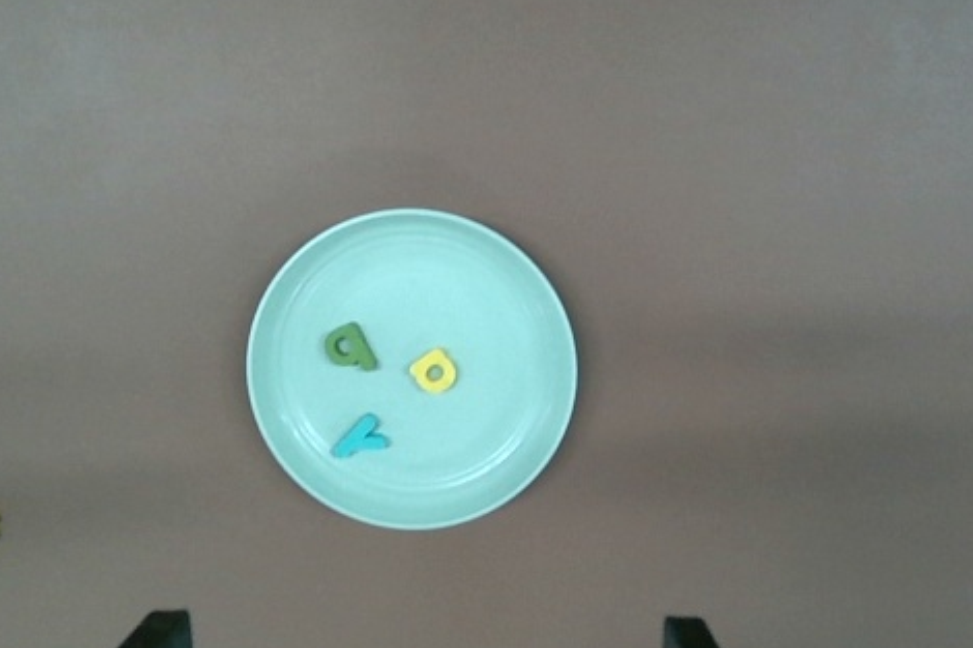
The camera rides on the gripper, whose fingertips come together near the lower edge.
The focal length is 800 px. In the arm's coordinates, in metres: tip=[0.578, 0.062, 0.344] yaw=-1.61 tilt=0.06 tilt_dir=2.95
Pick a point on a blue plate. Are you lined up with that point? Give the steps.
Blue plate: pixel (425, 278)
Where the gripper would land: (469, 344)
Gap right in the picture ≈ -0.026 m
Gap up in the picture ≈ 0.041 m
Picture right, in the arm's axes = (cos(yaw), sin(yaw)) = (cos(-1.61), sin(-1.61)) = (-0.039, -0.999)
Picture up, in the arm's axes = (-sin(yaw), cos(yaw)) = (0.999, -0.039)
Move = gap right × picture right + gap up × picture up = -0.026 × (-0.039, -0.999) + 0.041 × (0.999, -0.039) = (0.042, 0.024) m
Target = tip + move = (0.578, 0.062) + (0.042, 0.024) = (0.620, 0.086) m
Length of the move = √(0.042² + 0.024²) = 0.048 m
Lined up (within 0.02 m)? 0.048 ≥ 0.02, so no
